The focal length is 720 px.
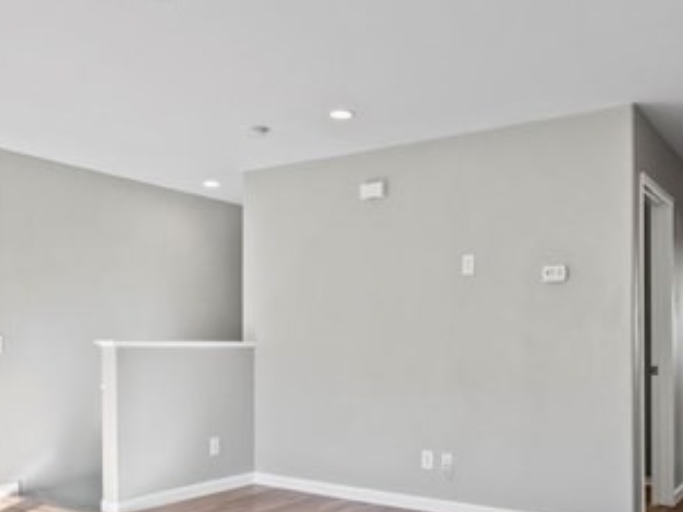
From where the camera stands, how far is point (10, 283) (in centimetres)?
538

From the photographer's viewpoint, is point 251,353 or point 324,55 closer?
point 324,55

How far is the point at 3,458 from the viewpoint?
515cm

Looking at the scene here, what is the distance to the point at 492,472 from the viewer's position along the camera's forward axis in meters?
4.48

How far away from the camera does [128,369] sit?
4757 millimetres

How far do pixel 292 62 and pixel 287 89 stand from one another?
1.28ft

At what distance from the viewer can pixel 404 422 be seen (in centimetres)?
490

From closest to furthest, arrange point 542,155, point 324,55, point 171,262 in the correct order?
point 324,55 → point 542,155 → point 171,262

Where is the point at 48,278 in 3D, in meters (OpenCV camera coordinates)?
(-2.28, 0.20, 5.66)

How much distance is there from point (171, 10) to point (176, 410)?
9.41 feet

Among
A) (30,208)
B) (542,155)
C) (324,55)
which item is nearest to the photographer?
(324,55)

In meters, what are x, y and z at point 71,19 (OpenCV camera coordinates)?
(-1.16, -1.00, 3.30)

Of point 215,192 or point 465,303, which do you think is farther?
point 215,192

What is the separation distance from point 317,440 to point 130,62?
295cm

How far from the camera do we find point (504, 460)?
14.6 feet

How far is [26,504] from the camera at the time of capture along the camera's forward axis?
16.0 ft

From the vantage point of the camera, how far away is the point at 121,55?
370cm

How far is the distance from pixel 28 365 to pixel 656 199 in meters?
4.69

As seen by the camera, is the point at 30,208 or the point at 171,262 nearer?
the point at 30,208

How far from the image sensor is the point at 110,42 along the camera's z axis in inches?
139

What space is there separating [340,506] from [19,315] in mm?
2790

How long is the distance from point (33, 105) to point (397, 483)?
11.0 ft

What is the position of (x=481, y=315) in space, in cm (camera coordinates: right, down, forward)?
(91, 40, 467)
